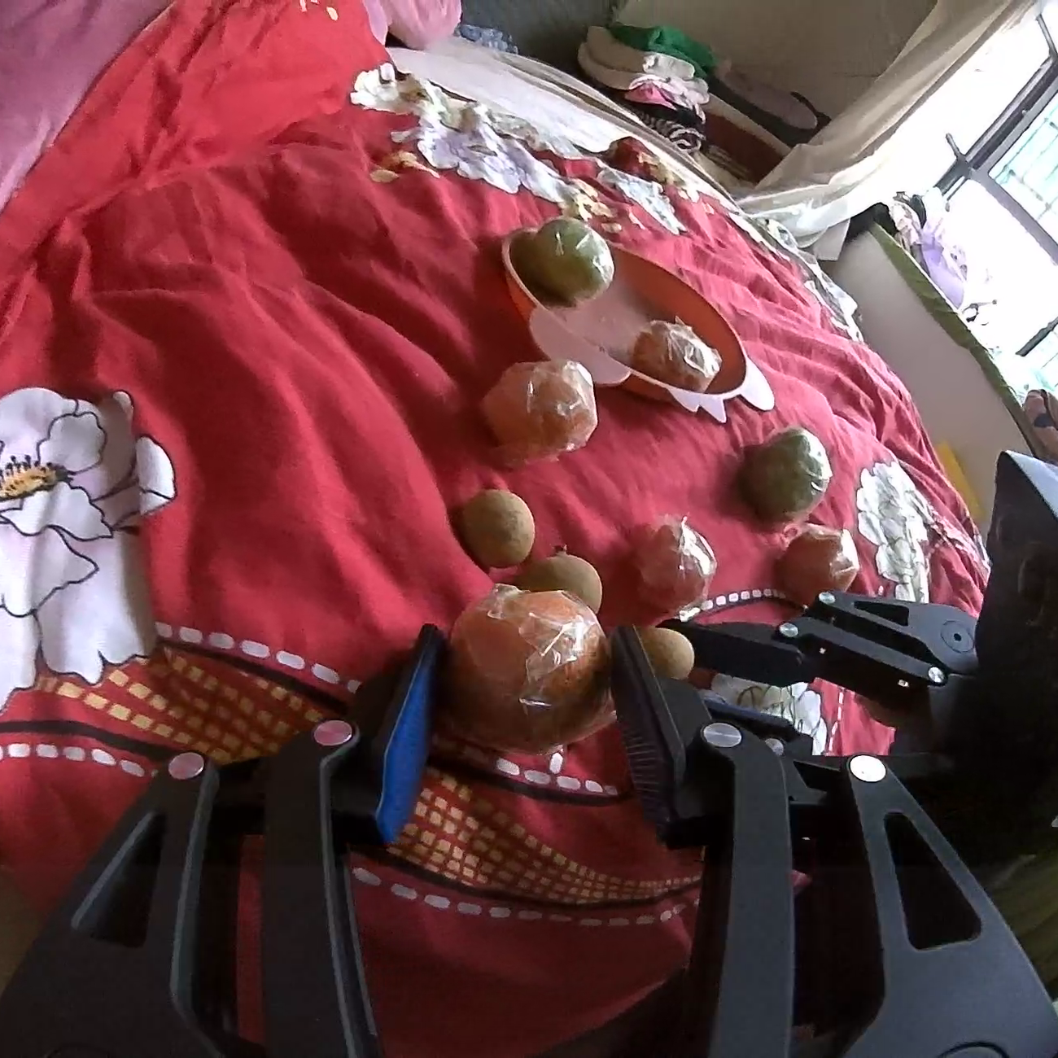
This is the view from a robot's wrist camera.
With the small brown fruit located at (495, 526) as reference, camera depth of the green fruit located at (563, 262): farther.
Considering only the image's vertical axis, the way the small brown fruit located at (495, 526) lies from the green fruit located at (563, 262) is down.
